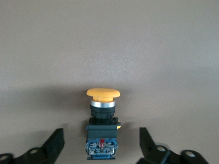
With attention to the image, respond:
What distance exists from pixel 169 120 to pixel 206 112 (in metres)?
0.06

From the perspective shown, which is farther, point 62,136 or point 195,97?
point 195,97

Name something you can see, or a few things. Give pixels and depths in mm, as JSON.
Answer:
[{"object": "button", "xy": [102, 119], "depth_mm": 152}]

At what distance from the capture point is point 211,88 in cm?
18.7

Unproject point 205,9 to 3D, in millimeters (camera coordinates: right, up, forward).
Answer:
(134, 104, 186)

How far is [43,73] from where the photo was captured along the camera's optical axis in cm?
16.7

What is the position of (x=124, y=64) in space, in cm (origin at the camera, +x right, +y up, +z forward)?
(1.9, 2.4, 17.6)

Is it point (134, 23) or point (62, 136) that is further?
point (134, 23)

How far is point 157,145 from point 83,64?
12.3cm

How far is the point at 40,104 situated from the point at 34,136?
41 millimetres

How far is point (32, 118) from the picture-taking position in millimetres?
166

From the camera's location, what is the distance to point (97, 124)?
0.15m

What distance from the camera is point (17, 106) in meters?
0.16

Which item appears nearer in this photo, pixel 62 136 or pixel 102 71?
pixel 62 136

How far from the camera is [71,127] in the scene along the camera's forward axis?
171mm

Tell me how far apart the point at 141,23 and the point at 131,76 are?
72mm

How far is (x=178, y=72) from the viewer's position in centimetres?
18.3

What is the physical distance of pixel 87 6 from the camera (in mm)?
171
